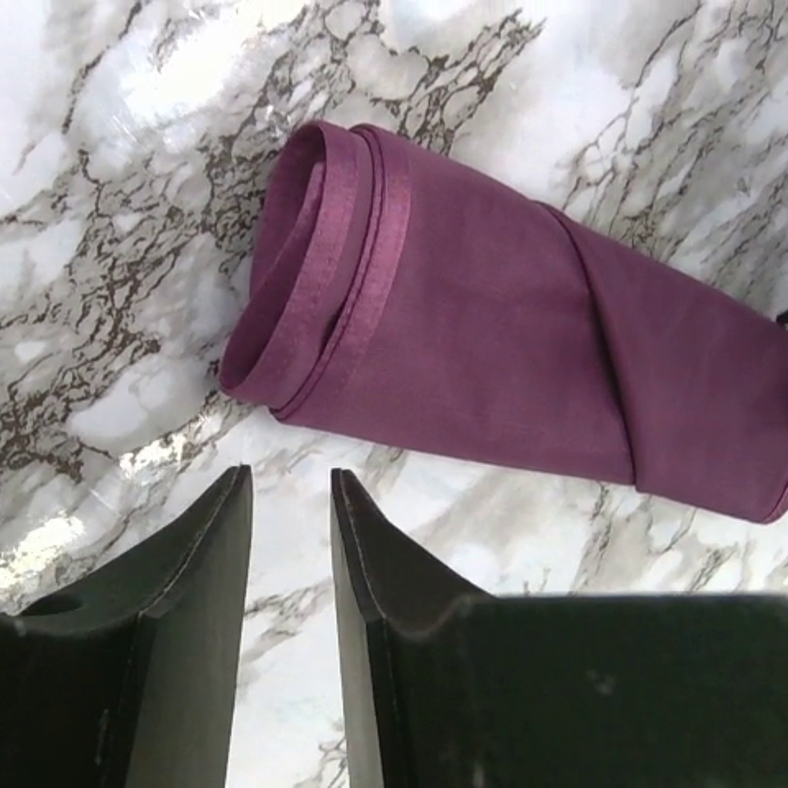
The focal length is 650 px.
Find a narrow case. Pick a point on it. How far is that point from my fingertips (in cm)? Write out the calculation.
Where the fingertips would meet: at (287, 483), depth ≈ 14.9 cm
Narrow case: at (508, 353), depth ≈ 19.9 cm
Ahead = object depth − fingertip depth = 19.9 − 14.9 = 5.0 cm
Right of the fingertips ≈ 6.6 cm
Down from the fingertips ≈ -3.4 cm
Straight-line distance = √(ahead² + right² + down²) = √(5.0² + 6.6² + (-3.4)²) = 9.0 cm
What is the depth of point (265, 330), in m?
0.16
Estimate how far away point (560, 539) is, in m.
0.27
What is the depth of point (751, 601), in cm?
3.3
